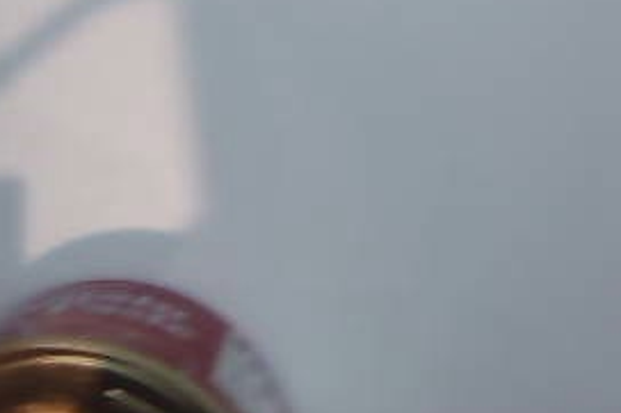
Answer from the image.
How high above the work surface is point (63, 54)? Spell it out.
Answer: Zero millimetres
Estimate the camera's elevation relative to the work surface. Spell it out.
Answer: One hundred fifty-four millimetres
